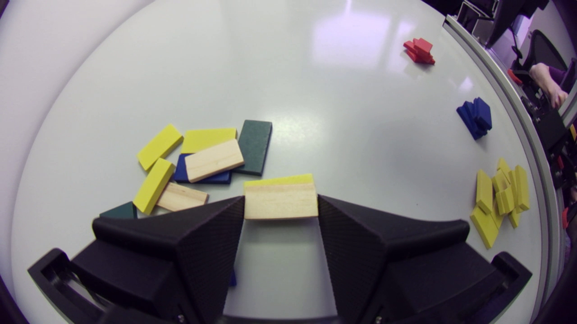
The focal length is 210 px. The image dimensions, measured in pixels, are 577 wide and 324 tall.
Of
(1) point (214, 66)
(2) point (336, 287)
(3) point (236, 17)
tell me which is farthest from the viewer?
(3) point (236, 17)

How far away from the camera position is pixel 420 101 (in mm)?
169

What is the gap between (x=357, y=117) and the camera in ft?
0.520

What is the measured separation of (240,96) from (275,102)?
33 mm

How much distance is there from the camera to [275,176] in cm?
13.4

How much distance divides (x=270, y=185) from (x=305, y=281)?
0.073m

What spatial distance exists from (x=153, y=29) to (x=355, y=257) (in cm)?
45.1

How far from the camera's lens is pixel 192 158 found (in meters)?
0.131

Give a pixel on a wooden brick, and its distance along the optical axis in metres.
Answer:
[280,200], 0.143 metres

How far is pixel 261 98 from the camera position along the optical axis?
0.563 feet

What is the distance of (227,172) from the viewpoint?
0.427ft

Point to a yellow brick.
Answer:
(279, 180)

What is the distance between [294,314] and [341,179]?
9.2cm

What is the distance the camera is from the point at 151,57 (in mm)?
232

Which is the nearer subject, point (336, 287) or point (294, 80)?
point (336, 287)

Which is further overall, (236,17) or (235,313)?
(236,17)

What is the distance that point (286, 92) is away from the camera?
175 mm

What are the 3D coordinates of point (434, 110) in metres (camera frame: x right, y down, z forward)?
(0.158, -0.038, 0.163)

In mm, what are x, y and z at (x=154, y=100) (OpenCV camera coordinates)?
(-131, -49, 181)
